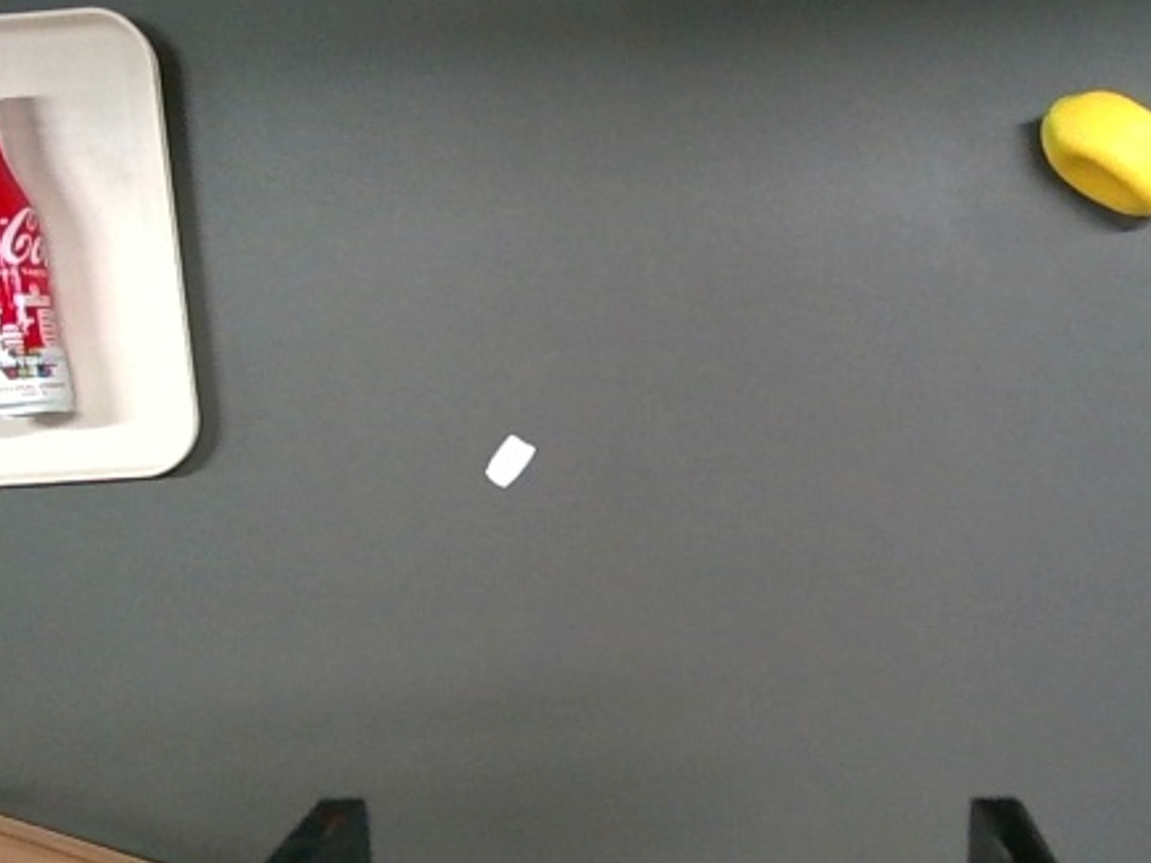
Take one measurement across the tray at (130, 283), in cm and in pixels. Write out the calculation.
Actual span ≈ 27.3 cm
Opposite edges: (7, 15), (35, 484)
Apparent span = √((35 − 7)² + (484 − 15)²) = 470 px
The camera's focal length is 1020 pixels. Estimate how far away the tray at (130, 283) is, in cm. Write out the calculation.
Depth = focal length × actual span ÷ apparent span = 1020 × 27.3 ÷ 470 = 59.2 cm
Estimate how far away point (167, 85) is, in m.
0.584
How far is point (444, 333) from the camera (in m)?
0.591
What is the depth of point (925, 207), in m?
0.573
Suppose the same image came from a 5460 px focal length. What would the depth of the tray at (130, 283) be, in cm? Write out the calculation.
Depth = focal length × actual span ÷ apparent span = 5460 × 27.3 ÷ 470 = 317.1 cm
